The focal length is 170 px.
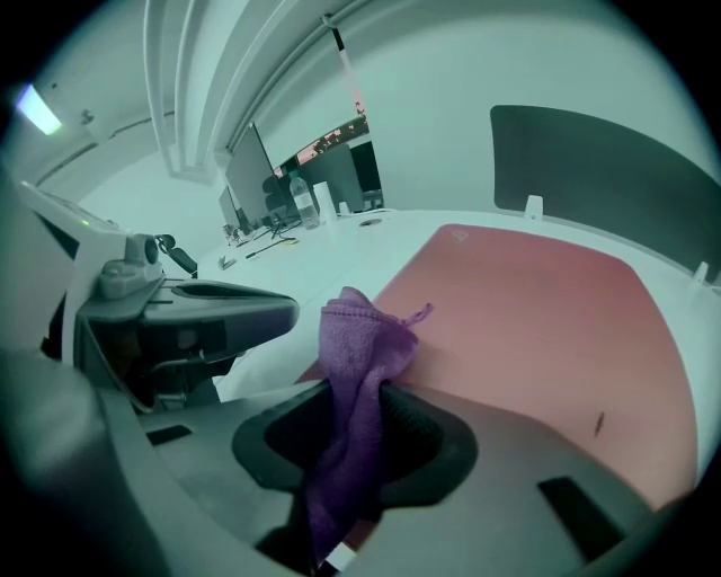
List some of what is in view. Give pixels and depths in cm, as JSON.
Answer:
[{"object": "purple cloth", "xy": [362, 337], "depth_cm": 9.6}]

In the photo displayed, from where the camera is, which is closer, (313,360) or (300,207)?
(313,360)

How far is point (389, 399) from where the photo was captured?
0.270ft

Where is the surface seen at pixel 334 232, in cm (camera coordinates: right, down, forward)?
(-7.6, -18.2, 48.3)

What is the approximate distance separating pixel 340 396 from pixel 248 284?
36.7 cm

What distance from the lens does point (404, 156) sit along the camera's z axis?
57.4cm

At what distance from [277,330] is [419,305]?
0.134 metres

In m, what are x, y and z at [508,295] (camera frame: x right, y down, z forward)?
(0.156, 0.001, 0.146)

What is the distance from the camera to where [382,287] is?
0.212 metres

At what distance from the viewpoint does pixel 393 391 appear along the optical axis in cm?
8.3

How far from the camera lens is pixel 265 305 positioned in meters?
0.107

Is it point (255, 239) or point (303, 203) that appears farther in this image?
point (255, 239)

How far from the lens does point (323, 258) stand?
13.38 inches

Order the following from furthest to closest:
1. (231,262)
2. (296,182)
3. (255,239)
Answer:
(255,239) → (231,262) → (296,182)

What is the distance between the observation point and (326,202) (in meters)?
0.565

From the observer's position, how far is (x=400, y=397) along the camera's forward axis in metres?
0.077

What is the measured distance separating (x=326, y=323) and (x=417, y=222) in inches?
14.62

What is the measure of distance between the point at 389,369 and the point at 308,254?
1.162 ft
